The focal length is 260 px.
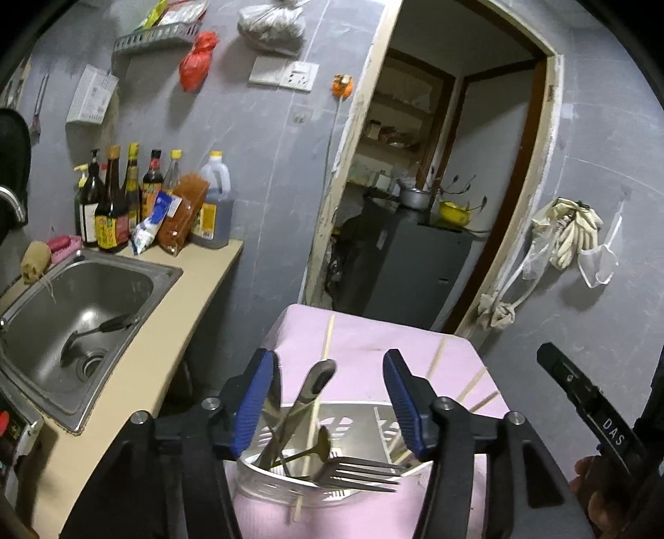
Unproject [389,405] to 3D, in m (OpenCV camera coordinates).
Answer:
(0.056, 0.105, 0.209)

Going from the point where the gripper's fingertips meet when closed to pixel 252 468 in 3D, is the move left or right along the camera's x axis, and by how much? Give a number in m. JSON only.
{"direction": "left", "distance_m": 0.049}

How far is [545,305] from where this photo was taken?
0.692m

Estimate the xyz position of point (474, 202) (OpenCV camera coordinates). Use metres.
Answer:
(0.848, -0.503, 1.247)

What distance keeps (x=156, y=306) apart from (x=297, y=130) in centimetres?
53.4

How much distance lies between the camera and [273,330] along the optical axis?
52.7 cm

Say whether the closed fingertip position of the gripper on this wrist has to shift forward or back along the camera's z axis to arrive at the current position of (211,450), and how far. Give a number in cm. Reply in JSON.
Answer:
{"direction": "back", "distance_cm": 7.5}

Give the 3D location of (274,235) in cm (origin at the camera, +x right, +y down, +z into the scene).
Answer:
(-15.3, -15.3, 71.6)

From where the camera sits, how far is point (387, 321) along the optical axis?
4.516 ft

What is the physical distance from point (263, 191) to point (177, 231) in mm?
254

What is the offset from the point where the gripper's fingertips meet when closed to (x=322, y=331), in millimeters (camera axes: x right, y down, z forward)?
(-10, 44, 332)

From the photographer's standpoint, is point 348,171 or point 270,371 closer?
point 270,371

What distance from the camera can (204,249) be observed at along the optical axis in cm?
60.6

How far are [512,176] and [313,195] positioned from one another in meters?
0.820

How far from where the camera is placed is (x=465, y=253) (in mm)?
1230

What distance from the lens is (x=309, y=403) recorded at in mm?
185

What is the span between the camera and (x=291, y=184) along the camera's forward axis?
647 mm

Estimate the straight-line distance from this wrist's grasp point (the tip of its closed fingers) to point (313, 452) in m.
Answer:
0.093

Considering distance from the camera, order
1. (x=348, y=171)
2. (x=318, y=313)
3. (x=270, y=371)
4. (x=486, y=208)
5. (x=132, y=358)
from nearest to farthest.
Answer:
(x=270, y=371), (x=132, y=358), (x=318, y=313), (x=348, y=171), (x=486, y=208)

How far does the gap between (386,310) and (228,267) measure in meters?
0.944

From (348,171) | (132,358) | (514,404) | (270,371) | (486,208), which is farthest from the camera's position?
(486,208)

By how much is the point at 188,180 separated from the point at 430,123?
6.130 feet

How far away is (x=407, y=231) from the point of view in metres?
1.108

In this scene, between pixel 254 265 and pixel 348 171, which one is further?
pixel 254 265

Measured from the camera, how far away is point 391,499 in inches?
8.66

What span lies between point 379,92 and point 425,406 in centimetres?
213.1
